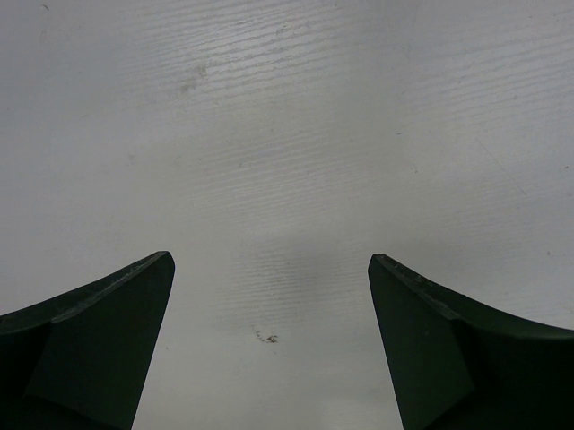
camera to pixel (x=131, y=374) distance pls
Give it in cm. about 11.1 centimeters
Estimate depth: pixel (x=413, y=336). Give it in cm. about 10.1 centimeters
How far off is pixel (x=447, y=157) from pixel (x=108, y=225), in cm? about 23.7 centimeters
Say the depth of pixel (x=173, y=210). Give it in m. about 0.246 meters
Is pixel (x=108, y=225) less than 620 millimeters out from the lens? yes
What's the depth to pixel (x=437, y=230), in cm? about 22.9 centimeters
